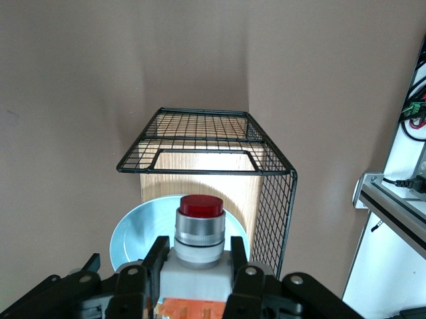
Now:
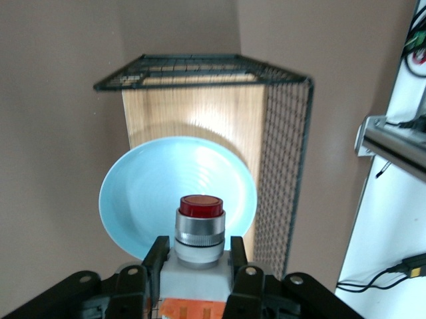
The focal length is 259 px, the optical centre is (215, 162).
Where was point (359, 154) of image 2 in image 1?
[357, 206]
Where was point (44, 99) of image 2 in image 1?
[72, 139]
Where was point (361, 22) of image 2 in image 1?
[361, 91]
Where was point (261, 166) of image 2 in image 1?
[256, 222]
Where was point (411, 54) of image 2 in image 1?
[408, 120]
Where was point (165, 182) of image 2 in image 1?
[169, 229]
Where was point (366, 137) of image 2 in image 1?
[363, 192]
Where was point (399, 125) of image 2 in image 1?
[395, 183]
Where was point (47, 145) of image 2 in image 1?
[69, 177]
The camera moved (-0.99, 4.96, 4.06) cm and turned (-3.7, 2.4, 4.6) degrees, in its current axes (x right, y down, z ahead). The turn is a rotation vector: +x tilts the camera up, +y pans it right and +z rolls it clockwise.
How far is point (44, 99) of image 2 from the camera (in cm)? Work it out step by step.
Same point in image 1: (72, 139)
Lens distortion: small
Without the rotation = (72, 139) rotated by (3.7, -2.4, -4.6) degrees = (54, 134)
Disparity in y = 134 - 99 = 35 px
Pixels from centre = 134 - 162 = -28 px
Depth = (focal length * move down - pixels from centre * move ahead) / disparity = (259 * 4.96 - (-28) * 4.06) / 35 = (1284.64 - (-113.68)) / 35 = 1398.32 / 35 = 40.0 cm
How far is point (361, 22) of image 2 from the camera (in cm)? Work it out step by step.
Same point in image 1: (361, 91)
Lens distortion: small
Without the rotation = (361, 91) rotated by (3.7, -2.4, -4.6) degrees = (343, 63)
Disparity in y = 63 - 22 = 41 px
Pixels from centre = 63 - 162 = -99 px
Depth = (focal length * move down - pixels from centre * move ahead) / disparity = (259 * 4.96 - (-99) * 4.06) / 41 = (1284.64 - (-401.94)) / 41 = 1686.58 / 41 = 41.1 cm
